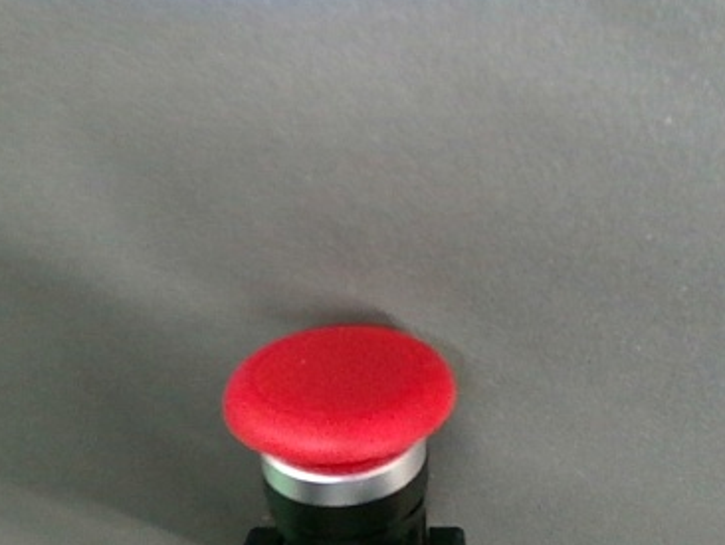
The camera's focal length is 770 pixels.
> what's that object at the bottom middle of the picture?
It's a mushroom-style push button.
> Looking at this photo, what's the depth of the surface at <187, 385>? Roughly is fine.
about 16 centimeters
> What is the direct line distance between the red-capped button at <343, 397> and the surface at <201, 357>? Roughly is fine.
about 4 centimeters
> Please determine whether the red-capped button at <343, 397> is closer to the camera than the surface at <654, 536>.
yes
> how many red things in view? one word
One
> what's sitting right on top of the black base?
A silver ring is right on top of the black base.
> Would you say the surface at <609, 506> lies more than 20 centimeters from where the camera is?
no
